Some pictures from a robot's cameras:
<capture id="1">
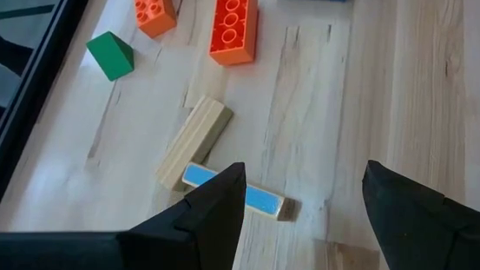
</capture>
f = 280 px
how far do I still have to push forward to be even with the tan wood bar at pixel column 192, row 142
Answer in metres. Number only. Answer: 0.100
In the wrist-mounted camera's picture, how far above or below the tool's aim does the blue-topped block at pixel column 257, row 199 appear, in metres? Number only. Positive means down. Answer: 0.045
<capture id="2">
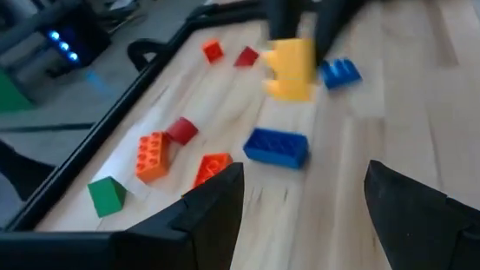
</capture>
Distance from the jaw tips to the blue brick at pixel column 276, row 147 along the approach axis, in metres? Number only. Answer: 0.176
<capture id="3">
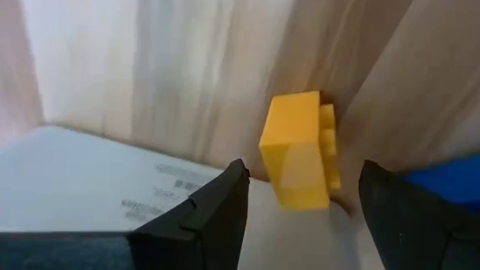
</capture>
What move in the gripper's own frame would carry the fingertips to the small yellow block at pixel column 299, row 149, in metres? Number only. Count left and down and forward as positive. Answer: 0.003, -0.017, -0.012
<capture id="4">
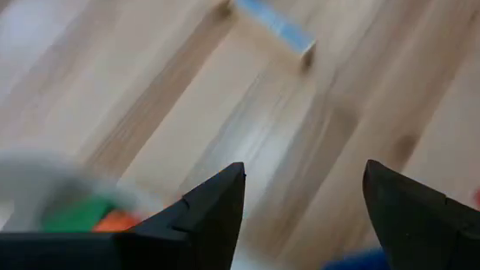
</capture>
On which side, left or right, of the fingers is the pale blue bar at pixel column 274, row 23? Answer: left
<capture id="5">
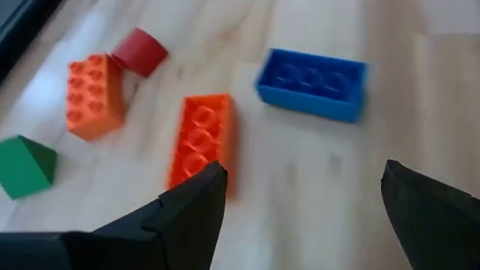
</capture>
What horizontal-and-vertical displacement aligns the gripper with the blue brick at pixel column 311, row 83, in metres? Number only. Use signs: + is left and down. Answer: -0.011, -0.021
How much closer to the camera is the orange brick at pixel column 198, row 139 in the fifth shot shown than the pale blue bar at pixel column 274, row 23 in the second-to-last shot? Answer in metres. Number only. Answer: 0.040
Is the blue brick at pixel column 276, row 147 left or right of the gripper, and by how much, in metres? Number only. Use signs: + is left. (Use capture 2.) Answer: 0.011
